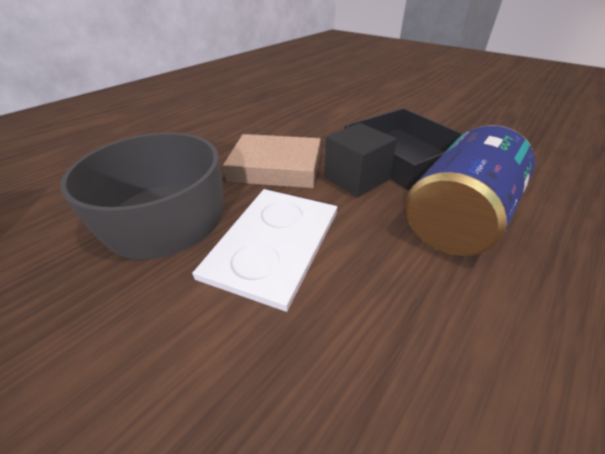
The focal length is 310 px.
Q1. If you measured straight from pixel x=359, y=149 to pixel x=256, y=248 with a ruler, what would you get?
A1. 13 centimeters.

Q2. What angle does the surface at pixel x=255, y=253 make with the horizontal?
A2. 0°.

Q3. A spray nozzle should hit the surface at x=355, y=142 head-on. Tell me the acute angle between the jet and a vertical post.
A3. 0°.

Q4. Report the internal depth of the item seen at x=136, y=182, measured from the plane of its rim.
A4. 6 centimeters.

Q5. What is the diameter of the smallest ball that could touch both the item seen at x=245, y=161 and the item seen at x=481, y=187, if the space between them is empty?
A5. 10 centimeters.

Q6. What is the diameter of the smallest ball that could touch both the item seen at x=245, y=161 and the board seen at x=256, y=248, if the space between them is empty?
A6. 2 centimeters.

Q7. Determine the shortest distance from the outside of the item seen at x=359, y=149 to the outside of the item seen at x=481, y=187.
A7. 5 centimeters.

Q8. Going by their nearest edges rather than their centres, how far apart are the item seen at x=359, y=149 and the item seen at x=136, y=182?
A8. 11 centimeters.

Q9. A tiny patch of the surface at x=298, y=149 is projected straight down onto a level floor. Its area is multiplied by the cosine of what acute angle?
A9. 0°.

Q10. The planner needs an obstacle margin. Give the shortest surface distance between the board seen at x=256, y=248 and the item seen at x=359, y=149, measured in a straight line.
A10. 3 centimeters.

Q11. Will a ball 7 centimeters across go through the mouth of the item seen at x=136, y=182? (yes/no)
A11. Yes.

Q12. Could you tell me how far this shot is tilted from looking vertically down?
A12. 48°.

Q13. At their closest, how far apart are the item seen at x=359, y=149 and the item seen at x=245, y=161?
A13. 1 centimeter.

